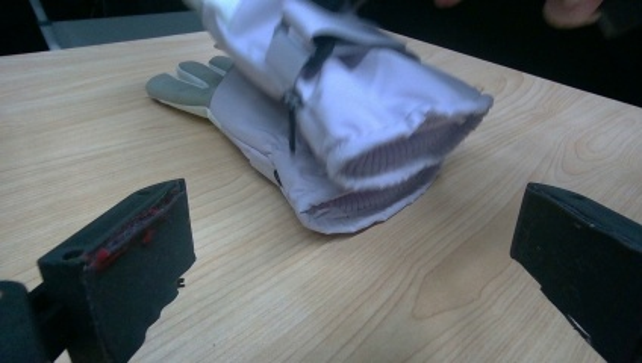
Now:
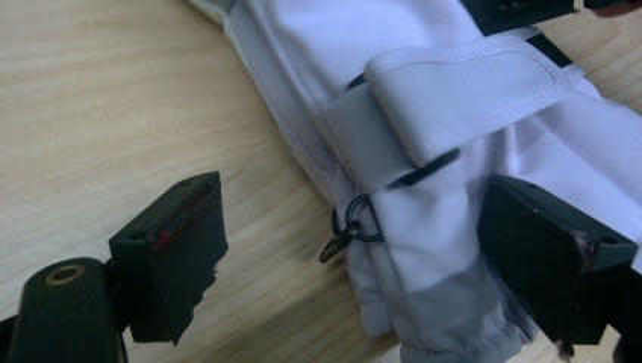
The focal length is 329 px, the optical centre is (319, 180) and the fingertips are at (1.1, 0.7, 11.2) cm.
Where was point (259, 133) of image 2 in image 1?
[230, 165]
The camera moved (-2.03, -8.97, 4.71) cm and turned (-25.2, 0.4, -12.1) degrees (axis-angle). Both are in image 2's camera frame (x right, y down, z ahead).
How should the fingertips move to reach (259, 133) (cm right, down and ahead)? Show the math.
Match in image 1: (230, 165)
Lens distortion: small
Corrected for the turn = (230, 165) rotated by (25.2, -0.4, 12.1) degrees = (237, -16)
Parallax in y = -16 - 133 = -149 px
Pixels from centre = -16 - 180 = -196 px
Depth = (focal length * move down - pixels from centre * move ahead) / parallax = (329 * (-8.97) - (-196) * 4.71) / (-149) = (-2951.13 - (-923.16)) / (-149) = -2027.97 / (-149) = 13.6 cm
Right of the camera = (x - centre x) * depth / focal length = (259 - 319) * 13.6 / 329 = -2.5 cm
Down from the camera = (y - centre y) * depth / focal length = (133 - 180) * 13.6 / 329 = -1.9 cm
From the fingertips = (right, down, depth) - fingertips = (-2.5, -1.9, 13.6) - (1.1, 0.7, 11.2) = (-3.6, -2.6, 2.4) cm
Would closing now pinch that exact spot? no
